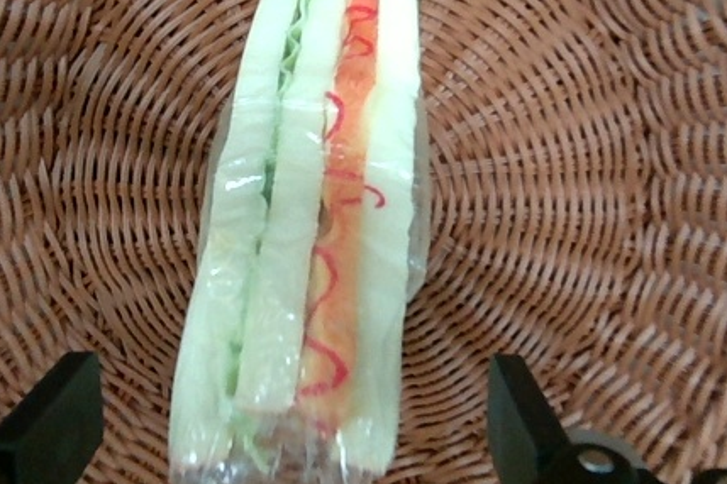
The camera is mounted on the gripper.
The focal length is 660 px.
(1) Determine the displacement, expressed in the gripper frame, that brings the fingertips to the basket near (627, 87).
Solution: 113 mm to the right, 64 mm up and 83 mm forward to get there.
